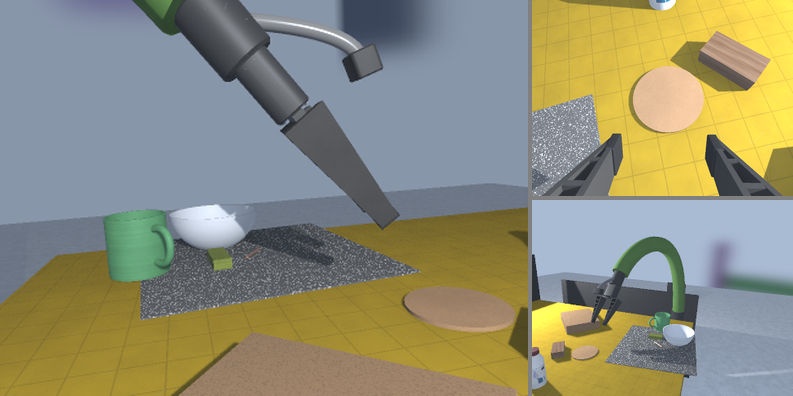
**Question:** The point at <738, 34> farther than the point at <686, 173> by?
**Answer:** The point at <738, 34> is farther by 66 millimetres.

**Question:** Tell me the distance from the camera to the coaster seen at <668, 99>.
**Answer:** Maybe 233 millimetres.

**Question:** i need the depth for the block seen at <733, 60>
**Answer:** It's roughly 224 millimetres from the lens.

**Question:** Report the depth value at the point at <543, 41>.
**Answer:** About 288 millimetres.

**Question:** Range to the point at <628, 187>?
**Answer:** 201 millimetres from the camera.

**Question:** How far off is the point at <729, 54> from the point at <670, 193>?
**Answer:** Somewhere around 188 millimetres.

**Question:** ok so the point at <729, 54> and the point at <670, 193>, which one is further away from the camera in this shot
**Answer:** The point at <729, 54>.

